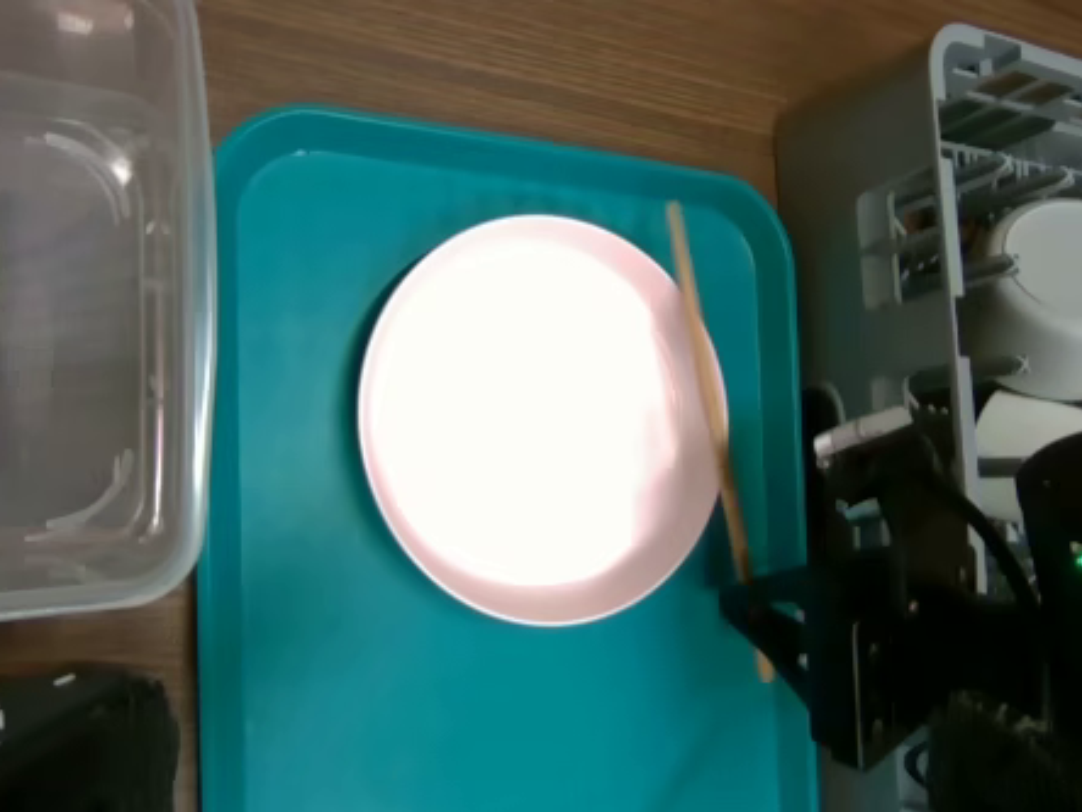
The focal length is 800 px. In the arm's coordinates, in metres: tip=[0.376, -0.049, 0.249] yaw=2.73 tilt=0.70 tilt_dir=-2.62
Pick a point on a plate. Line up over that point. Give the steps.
Plate: at (534, 435)
Spot straight below the gripper: (272, 571)
Error right in the image ≈ 0.114 m
Error up in the image ≈ 0.061 m
Image right, in the arm's axes = (cos(yaw), sin(yaw)) = (cos(2.73), sin(2.73)) = (-0.916, 0.400)
Image up, in the arm's axes = (-sin(yaw), cos(yaw)) = (-0.400, -0.916)
Move = error right × image right + error up × image up = 0.114 × (-0.916, 0.400) + 0.061 × (-0.400, -0.916) = (-0.129, -0.010) m
Target = tip + move = (0.376, -0.049) + (-0.129, -0.010) = (0.247, -0.059) m
Distance to move = √((-0.129)² + (-0.010)²) = 0.129 m
Already lined up (within 0.02 m)? 0.129 ≥ 0.02, so no
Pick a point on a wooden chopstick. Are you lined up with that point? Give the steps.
Wooden chopstick: at (703, 357)
Spot straight below the gripper: (272, 571)
Error right in the image ≈ 0.197 m
Error up in the image ≈ 0.103 m
Image right, in the arm's axes = (cos(yaw), sin(yaw)) = (cos(2.73), sin(2.73)) = (-0.916, 0.400)
Image up, in the arm's axes = (-sin(yaw), cos(yaw)) = (-0.400, -0.916)
Move = error right × image right + error up × image up = 0.197 × (-0.916, 0.400) + 0.103 × (-0.400, -0.916) = (-0.222, -0.016) m
Target = tip + move = (0.376, -0.049) + (-0.222, -0.016) = (0.154, -0.065) m
Distance to move = √((-0.222)² + (-0.016)²) = 0.223 m
Lined up (within 0.02 m)? 0.223 ≥ 0.02, so no
